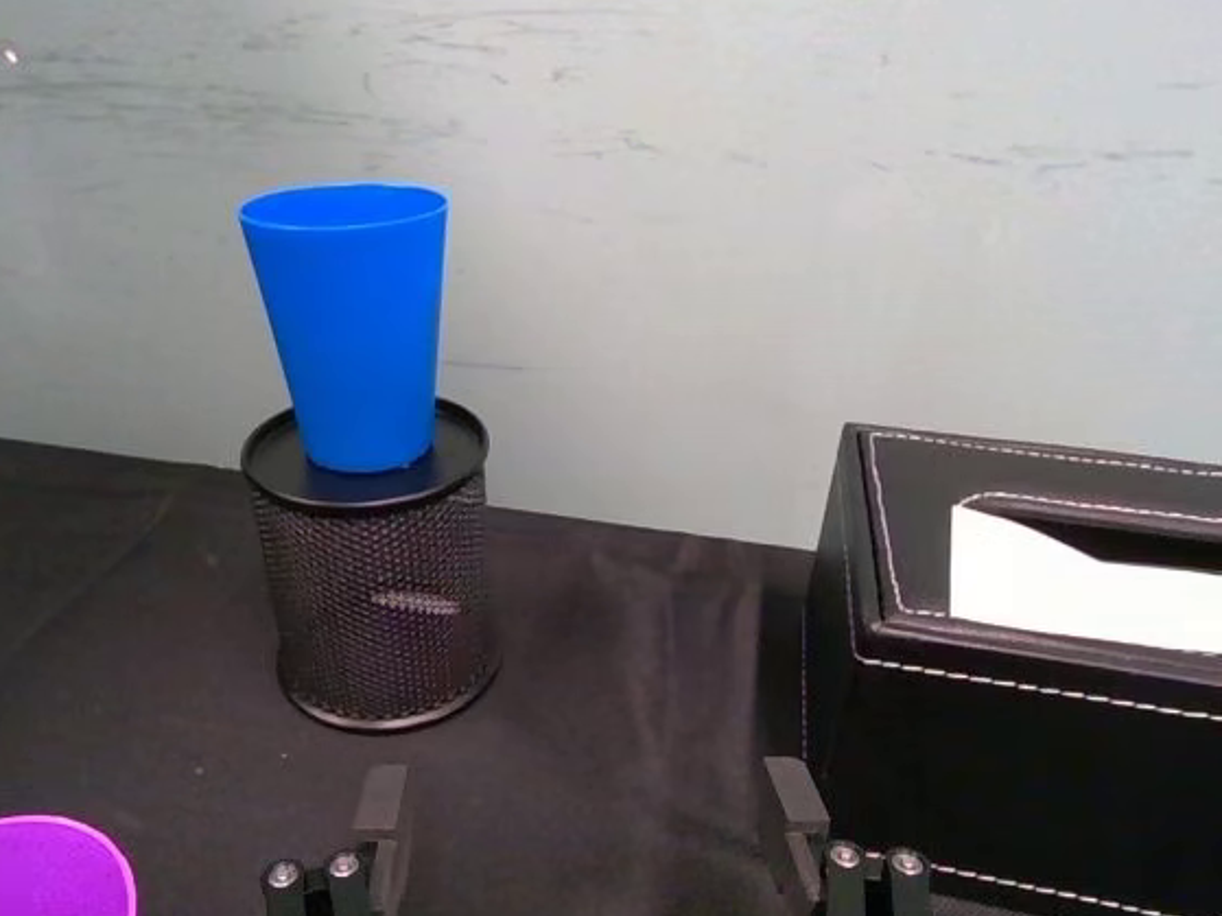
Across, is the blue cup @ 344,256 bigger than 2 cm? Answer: yes
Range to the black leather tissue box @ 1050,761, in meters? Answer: 0.223 m.
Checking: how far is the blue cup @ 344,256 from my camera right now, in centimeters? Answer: Estimated at 23.8 cm.
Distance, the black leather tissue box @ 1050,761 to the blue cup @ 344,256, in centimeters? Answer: Around 23.2 cm, point to point.
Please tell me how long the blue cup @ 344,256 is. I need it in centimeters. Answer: About 9.4 cm.
